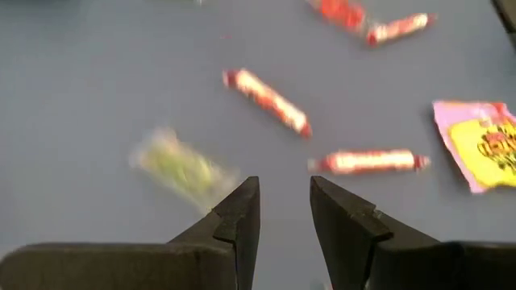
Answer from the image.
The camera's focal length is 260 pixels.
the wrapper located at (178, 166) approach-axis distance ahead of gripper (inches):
2.4
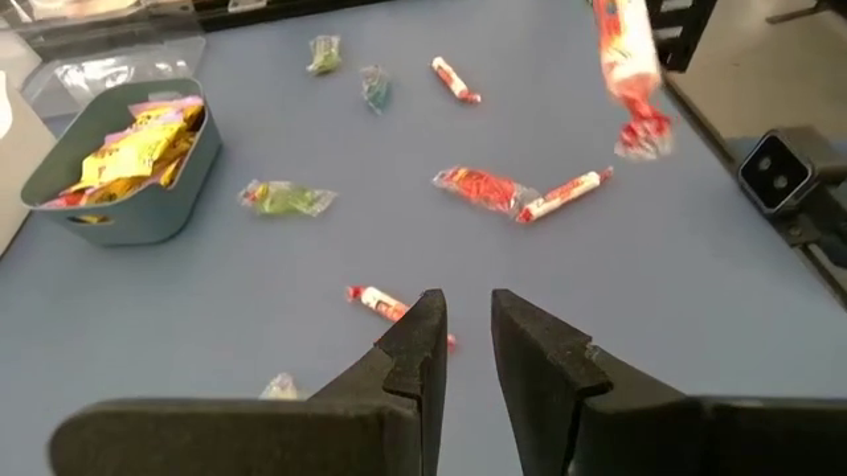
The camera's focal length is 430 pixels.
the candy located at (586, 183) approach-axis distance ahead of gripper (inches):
8.7
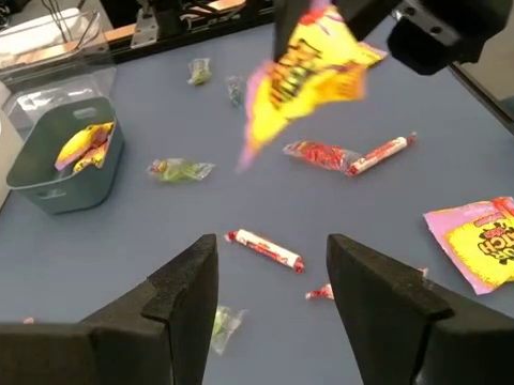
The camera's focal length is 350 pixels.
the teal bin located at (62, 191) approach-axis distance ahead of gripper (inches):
10.0
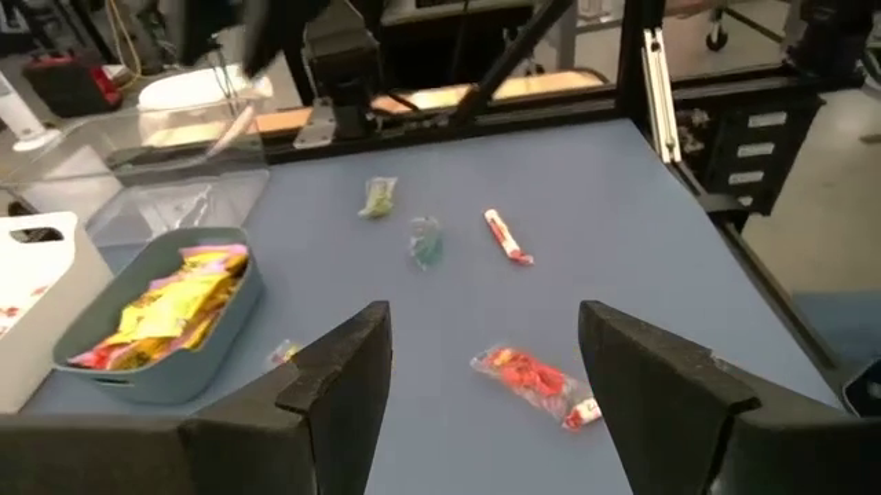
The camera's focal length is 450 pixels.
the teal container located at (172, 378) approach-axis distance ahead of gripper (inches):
6.7
